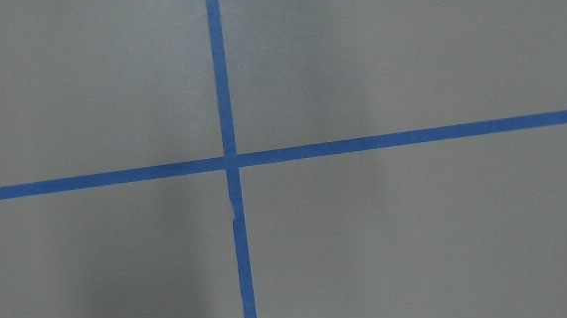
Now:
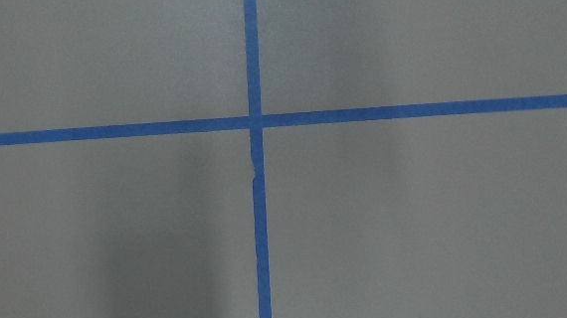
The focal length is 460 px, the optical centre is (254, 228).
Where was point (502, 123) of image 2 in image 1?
[481, 147]
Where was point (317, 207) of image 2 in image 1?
[301, 244]
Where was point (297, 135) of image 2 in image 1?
[275, 172]
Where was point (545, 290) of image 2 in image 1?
[538, 313]
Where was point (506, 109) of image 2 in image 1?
[484, 132]
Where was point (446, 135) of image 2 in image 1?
[425, 162]
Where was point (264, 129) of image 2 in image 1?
[240, 169]
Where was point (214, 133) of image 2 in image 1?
[190, 176]
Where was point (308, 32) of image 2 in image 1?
[278, 67]
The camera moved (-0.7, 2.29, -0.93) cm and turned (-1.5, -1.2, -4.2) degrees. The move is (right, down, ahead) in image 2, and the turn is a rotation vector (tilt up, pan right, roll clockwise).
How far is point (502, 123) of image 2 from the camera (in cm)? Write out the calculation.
Match in image 1: (481, 147)
Lens distortion: small
With the camera's turn undone = (481, 147) rotated by (1.5, 1.2, 4.2) degrees = (500, 151)
Shift in y = 151 - 123 = 28 px
Pixels from centre = 151 - 228 = -77 px
Depth = (focal length * move down - pixels from centre * move ahead) / shift = (460 * 2.29 - (-77) * (-0.93)) / 28 = (1053.4 - 71.61) / 28 = 981.79 / 28 = 35.1 cm
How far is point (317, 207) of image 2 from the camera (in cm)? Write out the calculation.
Match in image 1: (301, 244)
Lens distortion: small
With the camera's turn undone = (301, 244) rotated by (1.5, 1.2, 4.2) degrees = (310, 236)
Shift in y = 236 - 207 = 29 px
Pixels from centre = 236 - 228 = 8 px
Depth = (focal length * move down - pixels from centre * move ahead) / shift = (460 * 2.29 - 8 * (-0.93)) / 29 = (1053.4 - (-7.44)) / 29 = 1060.84 / 29 = 36.6 cm
